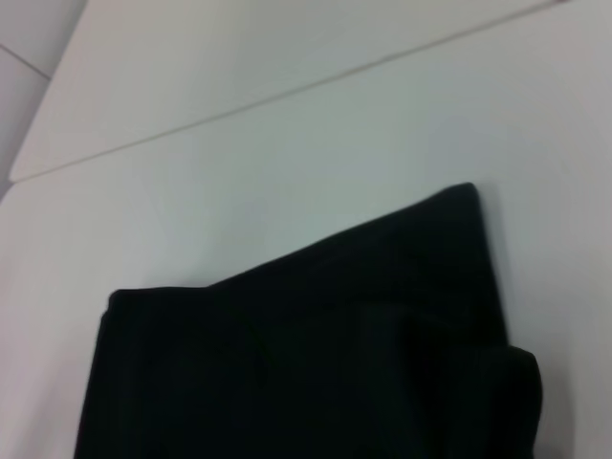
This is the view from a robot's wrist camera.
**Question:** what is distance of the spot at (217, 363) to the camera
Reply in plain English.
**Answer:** 330 mm.

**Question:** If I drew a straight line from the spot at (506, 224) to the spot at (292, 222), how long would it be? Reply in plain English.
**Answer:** Straight line: 139 mm.

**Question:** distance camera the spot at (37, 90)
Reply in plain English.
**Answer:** 811 mm.

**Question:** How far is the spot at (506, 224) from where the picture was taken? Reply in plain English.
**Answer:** Around 272 mm.

